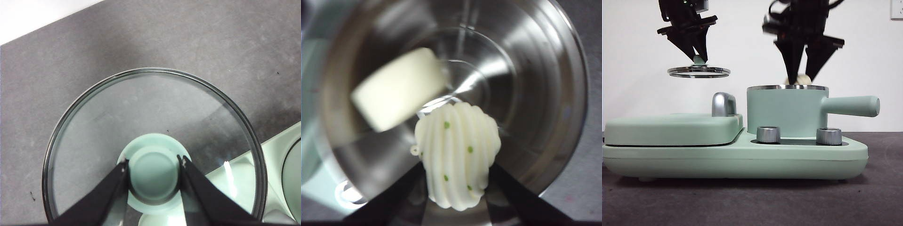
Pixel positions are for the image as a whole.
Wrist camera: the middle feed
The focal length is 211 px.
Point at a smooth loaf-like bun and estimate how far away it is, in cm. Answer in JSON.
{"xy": [397, 90], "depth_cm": 13.7}
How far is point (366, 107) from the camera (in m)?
0.139
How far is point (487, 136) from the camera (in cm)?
10.6
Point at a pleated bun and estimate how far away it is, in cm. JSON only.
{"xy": [458, 160], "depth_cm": 10.1}
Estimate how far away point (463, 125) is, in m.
0.104
